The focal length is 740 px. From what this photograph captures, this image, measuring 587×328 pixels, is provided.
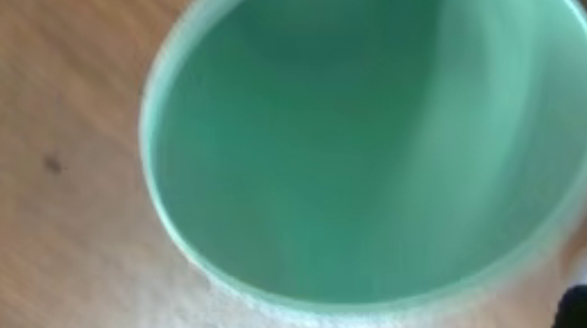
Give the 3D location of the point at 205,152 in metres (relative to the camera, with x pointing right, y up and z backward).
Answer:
(-0.019, 0.003, -0.153)

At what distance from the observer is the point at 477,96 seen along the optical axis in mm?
170

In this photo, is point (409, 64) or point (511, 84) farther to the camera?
point (409, 64)

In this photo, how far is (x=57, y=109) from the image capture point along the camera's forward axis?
0.211 metres

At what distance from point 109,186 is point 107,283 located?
0.127 ft

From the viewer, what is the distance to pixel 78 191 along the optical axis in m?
0.226

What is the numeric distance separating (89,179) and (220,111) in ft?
0.235

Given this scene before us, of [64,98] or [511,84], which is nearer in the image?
[511,84]

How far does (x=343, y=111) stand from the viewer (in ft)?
0.634

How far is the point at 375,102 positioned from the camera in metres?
0.194

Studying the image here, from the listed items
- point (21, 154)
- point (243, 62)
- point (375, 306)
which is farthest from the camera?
point (21, 154)

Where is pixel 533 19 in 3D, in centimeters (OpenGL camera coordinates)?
(4.3, 2.6, -13.5)

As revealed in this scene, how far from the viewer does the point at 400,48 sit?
0.197 metres

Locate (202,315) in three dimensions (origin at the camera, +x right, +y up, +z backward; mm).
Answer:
(-32, -51, -256)

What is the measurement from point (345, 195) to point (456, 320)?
0.384ft

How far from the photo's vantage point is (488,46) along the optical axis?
0.167 m

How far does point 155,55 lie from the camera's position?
0.204m

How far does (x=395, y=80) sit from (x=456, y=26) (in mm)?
22

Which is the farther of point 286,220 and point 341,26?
point 341,26

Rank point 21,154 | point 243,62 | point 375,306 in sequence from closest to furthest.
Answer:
point 375,306 → point 243,62 → point 21,154

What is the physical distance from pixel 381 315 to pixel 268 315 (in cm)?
11.5

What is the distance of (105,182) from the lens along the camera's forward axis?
0.738 ft

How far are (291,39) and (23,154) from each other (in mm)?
89
